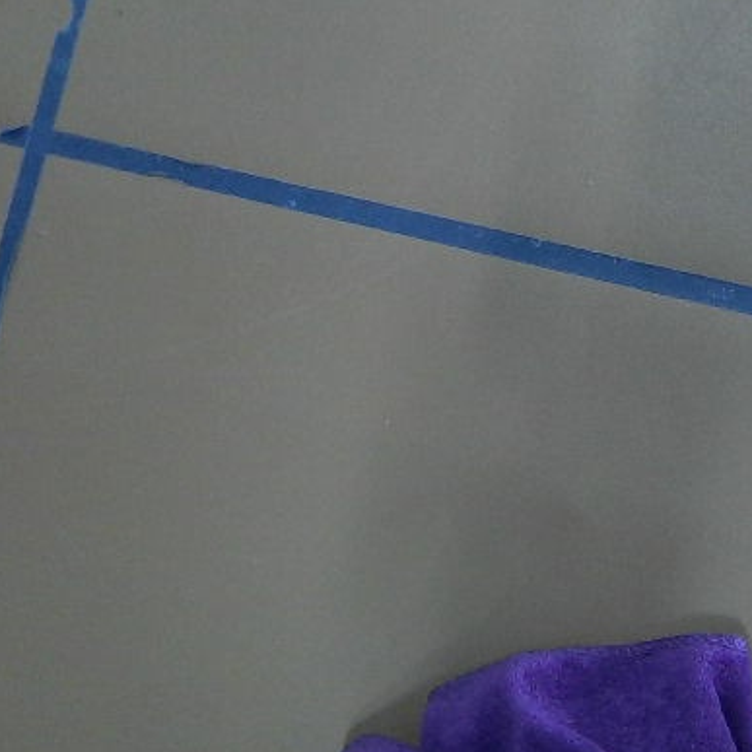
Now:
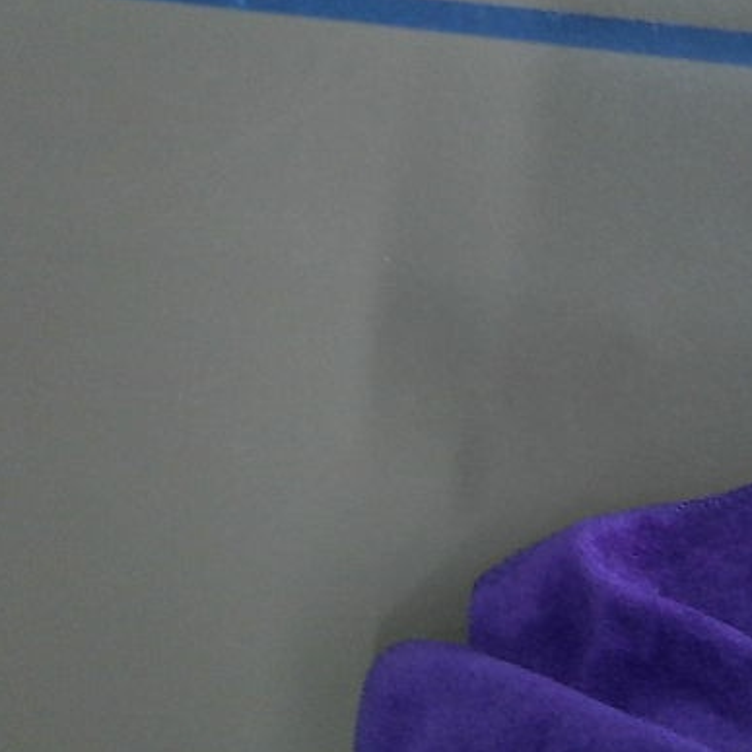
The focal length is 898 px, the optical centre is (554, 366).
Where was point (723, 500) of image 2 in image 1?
[631, 650]
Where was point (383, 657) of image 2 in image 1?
[347, 748]
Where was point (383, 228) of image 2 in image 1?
[385, 396]
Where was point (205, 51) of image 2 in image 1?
[260, 240]
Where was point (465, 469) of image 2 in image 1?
[430, 598]
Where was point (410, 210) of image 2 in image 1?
[408, 385]
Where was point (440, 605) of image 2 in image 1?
[398, 708]
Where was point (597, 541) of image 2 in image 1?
[526, 674]
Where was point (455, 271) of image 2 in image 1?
[438, 437]
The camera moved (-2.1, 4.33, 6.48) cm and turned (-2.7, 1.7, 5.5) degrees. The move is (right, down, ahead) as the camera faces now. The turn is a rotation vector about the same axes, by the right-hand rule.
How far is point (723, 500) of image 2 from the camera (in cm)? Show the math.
Match in image 1: (631, 650)
Lens distortion: small
With the camera's turn undone = (631, 650) rotated by (2.7, -1.7, -5.5) degrees = (628, 596)
Disparity in y = 596 - 500 = 96 px
Pixels from centre = 596 - 366 = 230 px
Depth = (focal length * move down - pixels from centre * move ahead) / disparity = (898 * 4.33 - 230 * 6.48) / 96 = (3888.34 - 1490.4) / 96 = 2397.94 / 96 = 25.0 cm
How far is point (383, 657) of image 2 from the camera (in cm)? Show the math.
Match in image 1: (347, 748)
Lens distortion: small
With the camera's turn undone = (347, 748) rotated by (2.7, -1.7, -5.5) degrees = (358, 720)
Disparity in y = 720 - 657 = 63 px
Pixels from centre = 720 - 366 = 354 px
Depth = (focal length * move down - pixels from centre * move ahead) / disparity = (898 * 4.33 - 354 * 6.48) / 63 = (3888.34 - 2293.92) / 63 = 1594.42 / 63 = 25.3 cm
